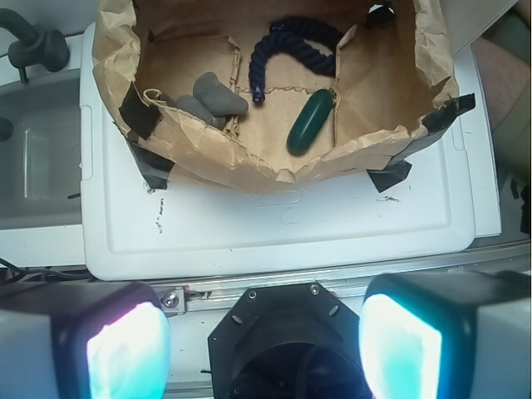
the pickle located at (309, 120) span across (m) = 0.027
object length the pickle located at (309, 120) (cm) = 7.5
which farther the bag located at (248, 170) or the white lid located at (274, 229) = white lid
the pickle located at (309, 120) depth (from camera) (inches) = 10.6
